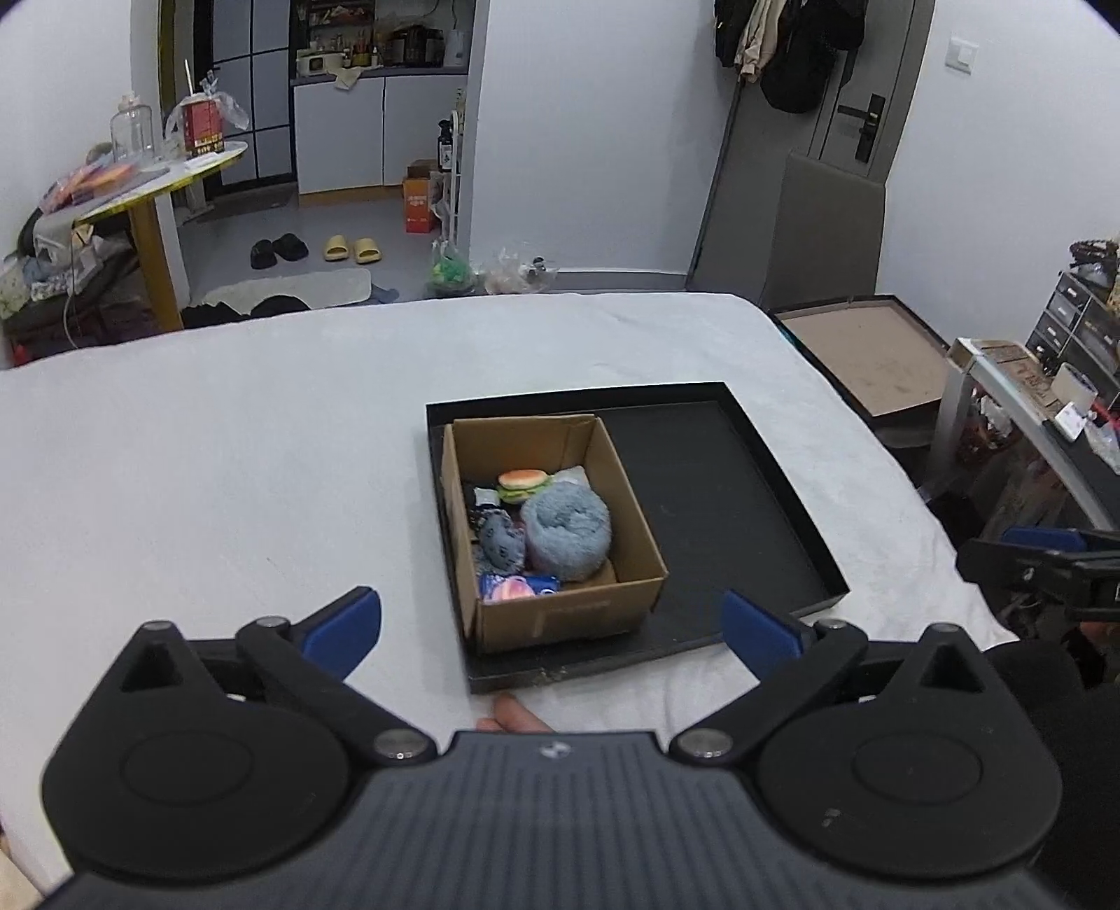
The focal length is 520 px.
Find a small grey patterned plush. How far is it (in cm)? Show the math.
Position in the image: (503, 542)
Edges: (501, 510), (501, 573)
Size in the image = 573 - 510 = 63 px
True size: about 5.7 cm
Distance = focal length * true size / size in the image = 520 * 5.7 / 63 = 47.0 cm
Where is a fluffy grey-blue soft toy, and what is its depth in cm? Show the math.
Position in the image: (565, 519)
Edges: (527, 540), (609, 522)
Size in the image = sqrt((609 - 527)^2 + (540 - 522)^2) = 84 px
True size: about 7.3 cm
Distance = focal length * true size / size in the image = 520 * 7.3 / 84 = 45.2 cm
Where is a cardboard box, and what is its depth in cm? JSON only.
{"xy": [612, 601], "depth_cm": 39.0}
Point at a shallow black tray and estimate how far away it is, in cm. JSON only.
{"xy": [729, 523], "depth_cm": 55.4}
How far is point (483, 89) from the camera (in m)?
1.262
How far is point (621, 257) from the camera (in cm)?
183.0
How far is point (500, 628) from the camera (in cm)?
38.0
